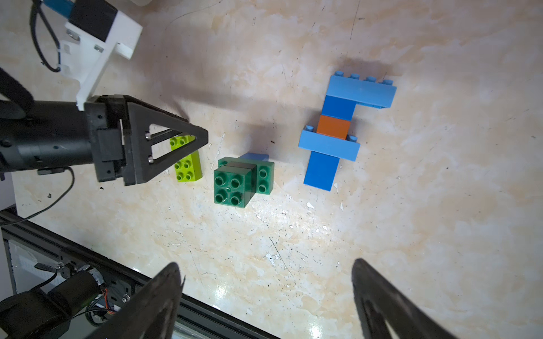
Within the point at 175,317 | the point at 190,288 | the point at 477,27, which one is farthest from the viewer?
the point at 190,288

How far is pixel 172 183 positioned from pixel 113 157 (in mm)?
153

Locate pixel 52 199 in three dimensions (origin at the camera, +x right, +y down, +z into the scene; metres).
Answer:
(-0.452, 0.073, 0.403)

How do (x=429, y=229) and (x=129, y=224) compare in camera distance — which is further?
(x=129, y=224)

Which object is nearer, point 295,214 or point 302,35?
point 302,35

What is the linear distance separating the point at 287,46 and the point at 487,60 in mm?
202

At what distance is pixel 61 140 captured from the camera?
0.164 m

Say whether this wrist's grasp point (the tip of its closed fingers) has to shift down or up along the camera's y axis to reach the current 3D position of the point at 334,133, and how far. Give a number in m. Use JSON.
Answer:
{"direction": "up", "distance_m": 0.080}

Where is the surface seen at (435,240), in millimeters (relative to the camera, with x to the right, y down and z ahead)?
(207, 89, 231)

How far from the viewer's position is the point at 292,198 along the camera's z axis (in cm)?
26.7

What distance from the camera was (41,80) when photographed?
343mm

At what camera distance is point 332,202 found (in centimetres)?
25.4

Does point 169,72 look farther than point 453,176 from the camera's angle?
Yes

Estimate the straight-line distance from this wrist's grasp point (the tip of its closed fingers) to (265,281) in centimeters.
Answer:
24.6

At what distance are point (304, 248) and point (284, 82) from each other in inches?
8.53

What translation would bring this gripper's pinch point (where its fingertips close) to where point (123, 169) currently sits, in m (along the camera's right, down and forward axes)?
(-0.124, -0.045, 0.070)

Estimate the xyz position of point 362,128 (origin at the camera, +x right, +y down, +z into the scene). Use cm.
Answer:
(11.7, -3.9, 22.8)

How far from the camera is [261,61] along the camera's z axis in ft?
0.796

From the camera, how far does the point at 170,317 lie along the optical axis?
0.084 metres

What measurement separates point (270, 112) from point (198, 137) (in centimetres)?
9.7

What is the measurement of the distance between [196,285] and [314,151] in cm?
31.2

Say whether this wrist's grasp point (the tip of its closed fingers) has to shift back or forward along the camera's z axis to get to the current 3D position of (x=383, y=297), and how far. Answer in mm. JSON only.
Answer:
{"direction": "back", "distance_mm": 24}

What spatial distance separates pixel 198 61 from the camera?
0.264m

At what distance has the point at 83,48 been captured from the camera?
16.9 cm

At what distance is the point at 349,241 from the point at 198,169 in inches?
9.32

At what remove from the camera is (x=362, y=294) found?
0.277ft

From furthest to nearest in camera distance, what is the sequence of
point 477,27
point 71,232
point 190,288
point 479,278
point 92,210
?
1. point 71,232
2. point 92,210
3. point 190,288
4. point 479,278
5. point 477,27
